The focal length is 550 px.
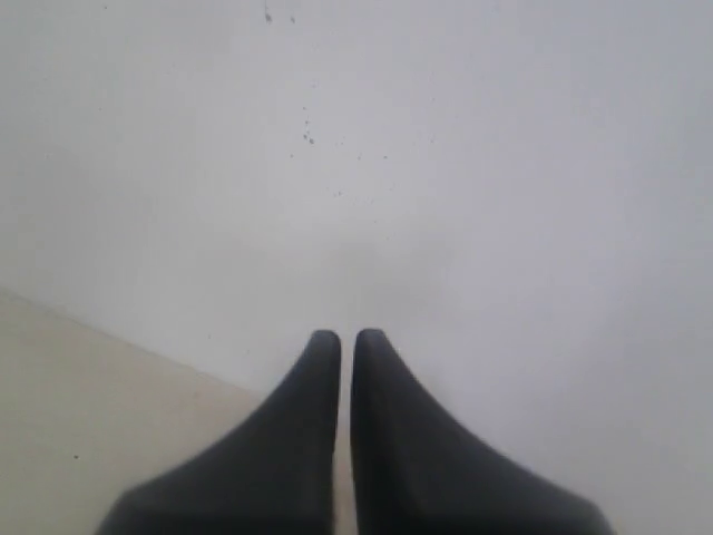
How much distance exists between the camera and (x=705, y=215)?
572mm

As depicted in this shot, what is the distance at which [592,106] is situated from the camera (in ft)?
1.777

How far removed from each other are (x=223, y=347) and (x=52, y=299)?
20.0 centimetres

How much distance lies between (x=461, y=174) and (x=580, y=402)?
0.321 meters

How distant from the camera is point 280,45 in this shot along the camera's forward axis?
588 mm

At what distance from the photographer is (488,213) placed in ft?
2.008

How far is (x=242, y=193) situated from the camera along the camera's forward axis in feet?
2.074

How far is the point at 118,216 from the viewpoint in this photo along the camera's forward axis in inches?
24.42

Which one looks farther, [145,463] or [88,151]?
[88,151]

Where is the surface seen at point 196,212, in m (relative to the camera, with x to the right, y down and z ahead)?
(-0.181, -0.035, 0.631)

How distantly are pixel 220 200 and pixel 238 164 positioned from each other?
0.047m

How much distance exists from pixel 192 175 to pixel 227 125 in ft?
0.229

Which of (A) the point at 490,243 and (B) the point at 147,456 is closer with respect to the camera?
(B) the point at 147,456

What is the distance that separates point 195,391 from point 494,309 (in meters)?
0.373

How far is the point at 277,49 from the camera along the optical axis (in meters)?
0.590

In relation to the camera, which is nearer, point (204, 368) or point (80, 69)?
point (80, 69)

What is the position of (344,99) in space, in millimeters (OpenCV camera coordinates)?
(-10, -157, 603)

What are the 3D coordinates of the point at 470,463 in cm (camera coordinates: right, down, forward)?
(1.4, 2.7, 6.8)

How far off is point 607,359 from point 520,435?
16.0cm

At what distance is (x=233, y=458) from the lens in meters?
0.065

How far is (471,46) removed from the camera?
0.558 m
